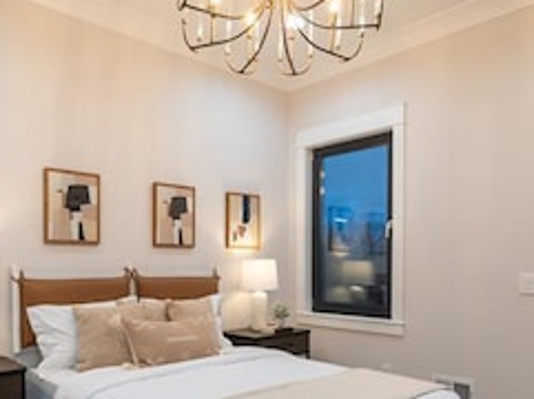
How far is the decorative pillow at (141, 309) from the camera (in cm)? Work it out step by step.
Edges: (117, 307), (167, 311)
Real size ≈ 31.9 cm
Size in the image = sqrt((167 - 117)^2 + (311 - 307)^2) = 50 px
Focal length ≈ 500 px
Depth = focal length * real size / size in the image = 500 * 31.9 / 50 = 319.0 cm
